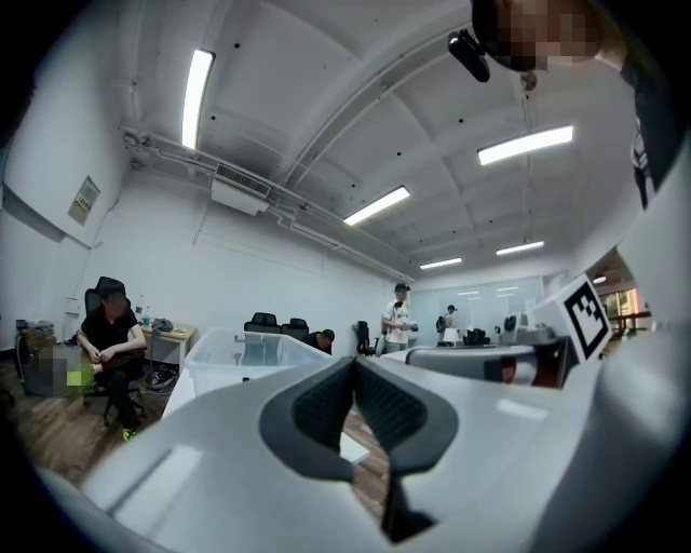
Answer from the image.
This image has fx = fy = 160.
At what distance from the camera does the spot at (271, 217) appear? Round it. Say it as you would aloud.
three hundred seven centimetres
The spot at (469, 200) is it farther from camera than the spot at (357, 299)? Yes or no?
no
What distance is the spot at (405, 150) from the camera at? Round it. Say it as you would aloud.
two hundred six centimetres
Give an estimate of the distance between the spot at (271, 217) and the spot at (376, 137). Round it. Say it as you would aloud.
two hundred forty-two centimetres
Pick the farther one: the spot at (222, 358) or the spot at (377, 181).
the spot at (377, 181)
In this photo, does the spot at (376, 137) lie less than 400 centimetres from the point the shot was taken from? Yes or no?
yes
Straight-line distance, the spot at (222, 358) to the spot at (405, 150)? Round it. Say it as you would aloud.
three hundred twelve centimetres
